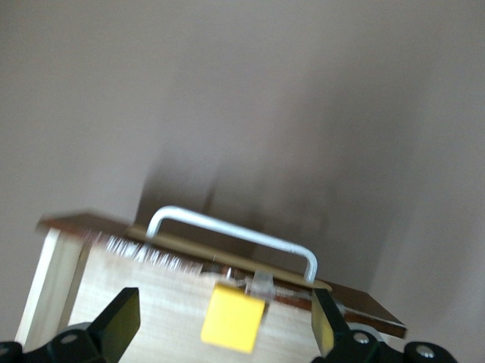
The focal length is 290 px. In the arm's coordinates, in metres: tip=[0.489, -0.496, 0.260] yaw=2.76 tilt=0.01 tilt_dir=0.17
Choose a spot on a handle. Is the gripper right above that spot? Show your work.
Handle: pixel (169, 212)
Going straight down, the gripper lands at: (237, 228)
Gap right in the image ~ -0.068 m
Gap up in the image ~ 0.022 m
Image right, in the arm's axes = (cos(yaw), sin(yaw)) = (cos(2.76), sin(2.76)) = (-0.928, 0.372)
Image up, in the arm's axes = (-sin(yaw), cos(yaw)) = (-0.372, -0.928)
Move = gap right * image right + gap up * image up = -0.068 * (-0.928, 0.372) + 0.022 * (-0.372, -0.928) = (0.055, -0.046) m
New position = tip + move = (0.489, -0.496) + (0.055, -0.046) = (0.544, -0.542) m
Distance to move = sqrt(0.055**2 + (-0.046)**2) = 0.072 m
Lined up (within 0.02 m)? 0.072 >= 0.02, so no
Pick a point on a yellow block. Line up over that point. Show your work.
Yellow block: pixel (235, 313)
Going straight down, the gripper lands at: (237, 228)
Gap right in the image ~ -0.002 m
Gap up in the image ~ -0.073 m
Image right, in the arm's axes = (cos(yaw), sin(yaw)) = (cos(2.76), sin(2.76)) = (-0.928, 0.372)
Image up, in the arm's axes = (-sin(yaw), cos(yaw)) = (-0.372, -0.928)
Move = gap right * image right + gap up * image up = -0.002 * (-0.928, 0.372) + (-0.073) * (-0.372, -0.928) = (0.029, 0.067) m
New position = tip + move = (0.489, -0.496) + (0.029, 0.067) = (0.518, -0.429) m
Distance to move = sqrt(0.029**2 + 0.067**2) = 0.073 m
Lined up to begin with (within 0.02 m)? 0.073 >= 0.02, so no
